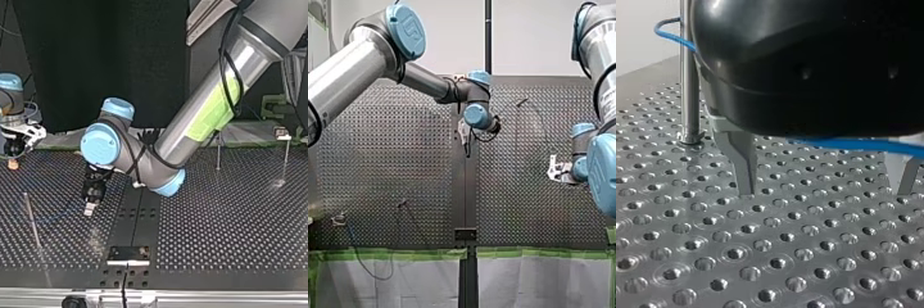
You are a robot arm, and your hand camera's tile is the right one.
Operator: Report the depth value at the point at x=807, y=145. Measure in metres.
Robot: I'd estimate 0.298 m.
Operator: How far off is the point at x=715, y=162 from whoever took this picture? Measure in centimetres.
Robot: The camera is 25.8 cm from the point at x=715, y=162.
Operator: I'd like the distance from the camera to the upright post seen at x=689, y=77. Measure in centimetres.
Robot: Depth: 26.3 cm.
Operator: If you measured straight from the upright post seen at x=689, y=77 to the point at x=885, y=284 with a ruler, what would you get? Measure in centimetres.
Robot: Looks like 17.7 cm.
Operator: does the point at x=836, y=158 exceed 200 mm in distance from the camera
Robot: yes
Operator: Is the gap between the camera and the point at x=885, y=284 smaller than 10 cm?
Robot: no
